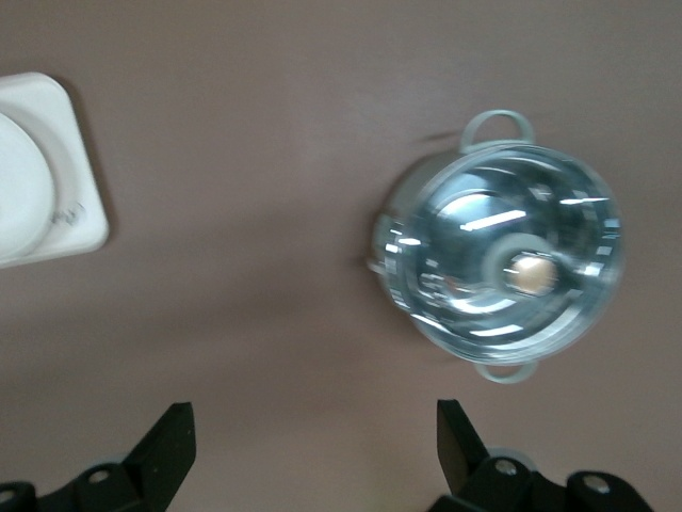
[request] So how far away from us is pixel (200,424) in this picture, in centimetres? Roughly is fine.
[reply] 62 cm.
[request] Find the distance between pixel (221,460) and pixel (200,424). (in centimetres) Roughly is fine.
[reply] 7 cm.
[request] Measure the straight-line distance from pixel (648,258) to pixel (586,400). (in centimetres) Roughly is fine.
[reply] 23 cm.
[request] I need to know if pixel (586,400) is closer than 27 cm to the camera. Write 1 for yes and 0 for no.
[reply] 0
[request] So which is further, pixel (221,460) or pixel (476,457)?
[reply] Pixel (221,460).
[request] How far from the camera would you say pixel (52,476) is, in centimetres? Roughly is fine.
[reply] 64 cm.
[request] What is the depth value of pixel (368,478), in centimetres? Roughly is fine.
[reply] 65 cm.
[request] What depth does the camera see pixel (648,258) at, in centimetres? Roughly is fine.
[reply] 57 cm.
